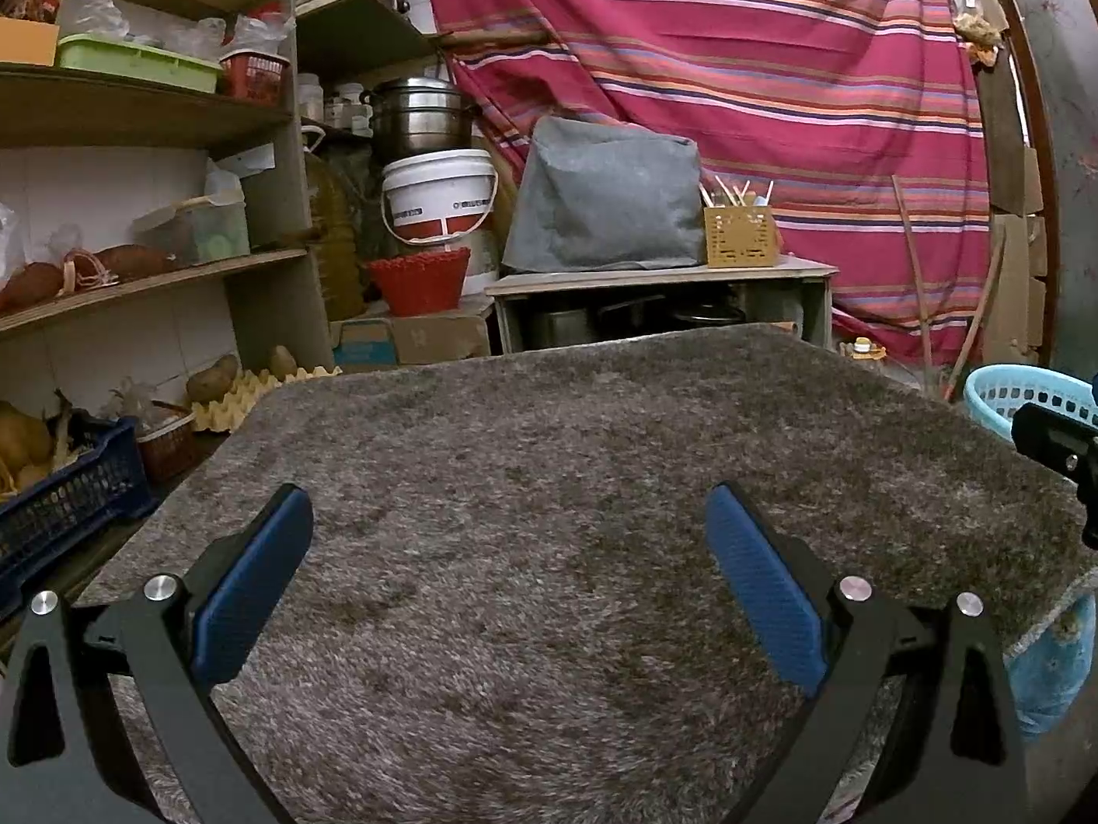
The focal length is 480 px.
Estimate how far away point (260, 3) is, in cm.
77.9
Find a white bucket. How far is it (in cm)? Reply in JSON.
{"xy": [443, 193], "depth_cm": 113.5}
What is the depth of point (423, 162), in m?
1.11
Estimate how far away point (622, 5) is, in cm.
109.2
